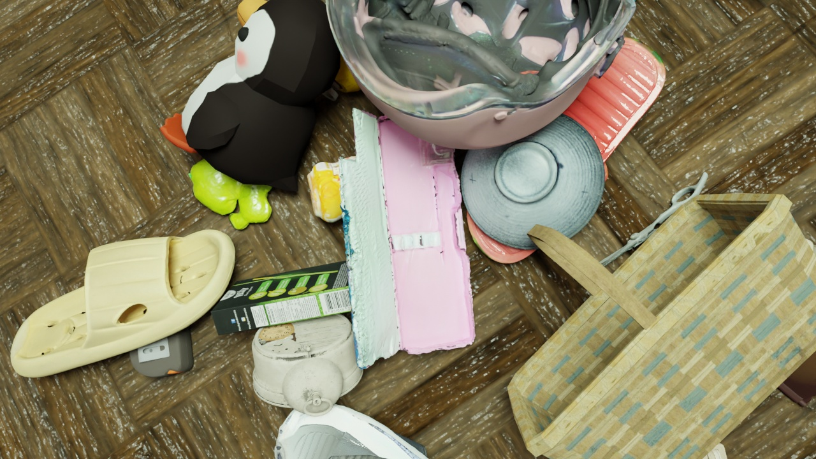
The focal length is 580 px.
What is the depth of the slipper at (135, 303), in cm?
58.7
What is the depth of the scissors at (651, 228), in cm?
58.2
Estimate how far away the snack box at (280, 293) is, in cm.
58.0
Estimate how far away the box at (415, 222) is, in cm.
54.9
